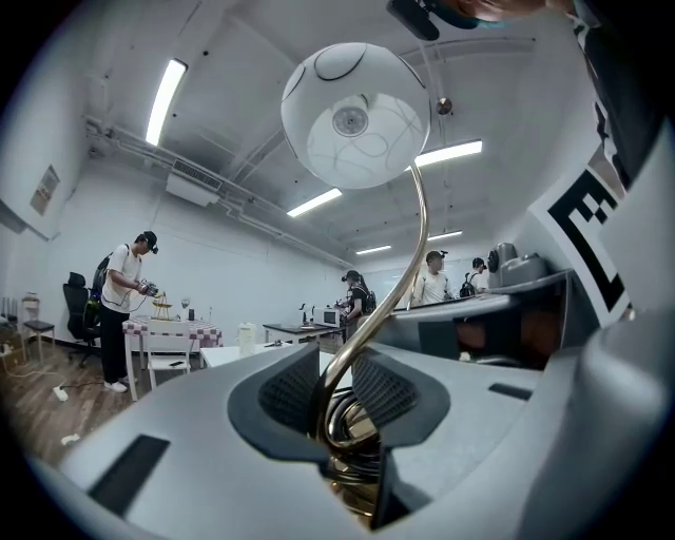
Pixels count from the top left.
hey which is further back, the spot at pixel <197, 357> or the spot at pixel <273, 284>
My answer is the spot at pixel <273, 284>.

Tell me the distance between the camera and the spot at pixel <419, 159>.
165 cm or so.

Distance from the spot at pixel <286, 280> to the spot at pixel <419, 159>?
390 cm

Depth of the spot at pixel <286, 280> from the viewer?
It's about 420 cm away.

